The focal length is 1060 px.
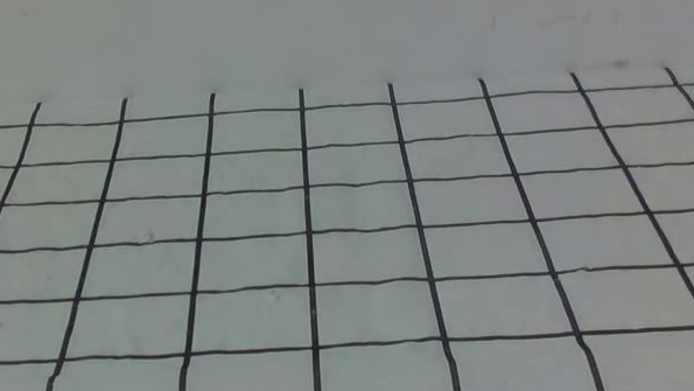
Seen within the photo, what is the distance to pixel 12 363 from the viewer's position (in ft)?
1.275

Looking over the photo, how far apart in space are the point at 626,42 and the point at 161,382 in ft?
1.163

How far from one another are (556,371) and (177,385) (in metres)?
0.137

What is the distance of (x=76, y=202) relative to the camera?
49.4 centimetres

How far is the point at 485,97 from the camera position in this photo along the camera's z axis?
590 millimetres

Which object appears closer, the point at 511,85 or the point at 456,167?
the point at 456,167

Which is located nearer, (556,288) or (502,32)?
(556,288)

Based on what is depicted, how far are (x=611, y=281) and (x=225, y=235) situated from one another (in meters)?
0.164

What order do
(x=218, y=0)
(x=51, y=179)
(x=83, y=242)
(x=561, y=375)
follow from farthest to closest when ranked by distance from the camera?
(x=218, y=0), (x=51, y=179), (x=83, y=242), (x=561, y=375)

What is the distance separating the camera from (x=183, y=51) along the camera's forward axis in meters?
0.592

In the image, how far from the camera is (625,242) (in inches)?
18.18

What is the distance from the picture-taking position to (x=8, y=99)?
0.596 meters

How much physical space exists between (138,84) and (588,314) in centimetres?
30.0

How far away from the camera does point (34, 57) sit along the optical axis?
586 mm

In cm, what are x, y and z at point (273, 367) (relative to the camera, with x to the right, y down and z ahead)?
(-2.7, 6.3, 38.6)

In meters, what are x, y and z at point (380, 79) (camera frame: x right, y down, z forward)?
(0.019, -0.065, 0.610)

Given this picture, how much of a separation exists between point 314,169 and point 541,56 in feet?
0.547

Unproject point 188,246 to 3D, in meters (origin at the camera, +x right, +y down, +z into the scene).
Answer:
(-0.069, 0.022, 0.460)

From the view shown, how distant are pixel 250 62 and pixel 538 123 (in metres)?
0.161

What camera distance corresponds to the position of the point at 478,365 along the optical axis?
0.388 metres

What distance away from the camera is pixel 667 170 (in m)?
0.516

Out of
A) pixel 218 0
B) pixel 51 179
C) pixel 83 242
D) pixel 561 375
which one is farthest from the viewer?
pixel 218 0

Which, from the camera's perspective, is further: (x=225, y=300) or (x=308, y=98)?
(x=308, y=98)
